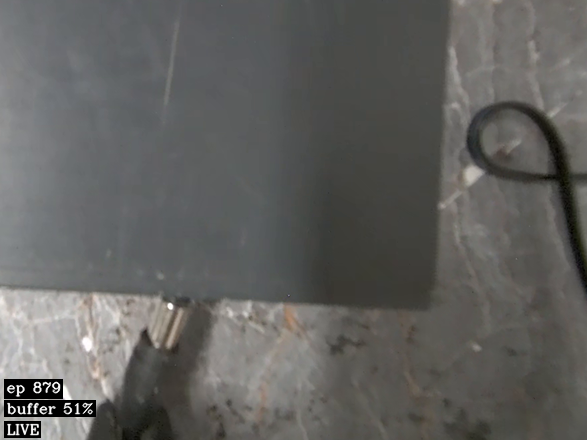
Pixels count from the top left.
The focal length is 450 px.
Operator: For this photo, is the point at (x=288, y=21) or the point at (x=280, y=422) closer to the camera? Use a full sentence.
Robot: Checking the point at (x=288, y=21) against the point at (x=280, y=422), the one with less depth is the point at (x=288, y=21).
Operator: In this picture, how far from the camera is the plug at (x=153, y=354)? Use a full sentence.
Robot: The plug at (x=153, y=354) lies at roughly 8.6 cm from the camera.
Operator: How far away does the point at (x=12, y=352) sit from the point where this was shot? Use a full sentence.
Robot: The camera is separated from the point at (x=12, y=352) by 8.6 cm.
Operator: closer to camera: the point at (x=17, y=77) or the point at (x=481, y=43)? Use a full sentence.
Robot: Out of the point at (x=17, y=77) and the point at (x=481, y=43), closest to the camera is the point at (x=17, y=77).
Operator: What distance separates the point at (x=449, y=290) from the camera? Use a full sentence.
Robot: Seen from the camera, the point at (x=449, y=290) lies at a depth of 12.1 cm.
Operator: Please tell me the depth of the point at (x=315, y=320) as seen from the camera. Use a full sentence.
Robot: The distance from the camera to the point at (x=315, y=320) is 11.0 cm.
